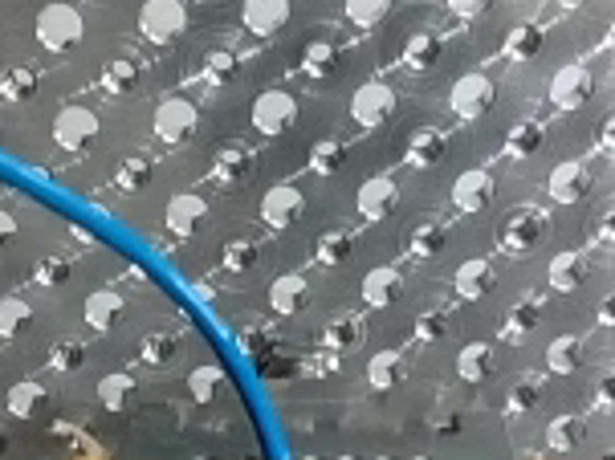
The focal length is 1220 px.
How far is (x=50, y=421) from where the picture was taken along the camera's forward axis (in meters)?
0.265

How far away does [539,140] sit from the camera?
248 mm

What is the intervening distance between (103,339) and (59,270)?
0.057ft

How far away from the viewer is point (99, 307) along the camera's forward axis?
0.845 ft

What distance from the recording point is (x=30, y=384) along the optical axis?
0.860 feet

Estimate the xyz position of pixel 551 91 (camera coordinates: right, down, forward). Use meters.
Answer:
(0.048, -0.027, 0.246)

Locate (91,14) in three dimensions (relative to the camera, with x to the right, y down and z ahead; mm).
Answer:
(-41, -41, 236)

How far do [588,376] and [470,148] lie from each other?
59 mm

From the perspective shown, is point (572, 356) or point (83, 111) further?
point (572, 356)

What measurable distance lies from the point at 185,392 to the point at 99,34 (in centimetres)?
7.9

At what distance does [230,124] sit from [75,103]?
3.0 cm

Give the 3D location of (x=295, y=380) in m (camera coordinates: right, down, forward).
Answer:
(-0.003, 0.033, 0.262)

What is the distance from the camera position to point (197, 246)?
0.253 m

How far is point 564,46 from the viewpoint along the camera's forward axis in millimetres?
241

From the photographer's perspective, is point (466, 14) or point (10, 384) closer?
point (466, 14)

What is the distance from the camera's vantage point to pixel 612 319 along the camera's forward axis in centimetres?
26.3

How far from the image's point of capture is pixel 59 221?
250 millimetres

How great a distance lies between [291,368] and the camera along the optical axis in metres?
0.261

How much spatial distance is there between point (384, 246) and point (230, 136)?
0.039 metres

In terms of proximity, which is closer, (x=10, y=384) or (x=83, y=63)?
(x=83, y=63)

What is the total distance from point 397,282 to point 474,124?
37mm
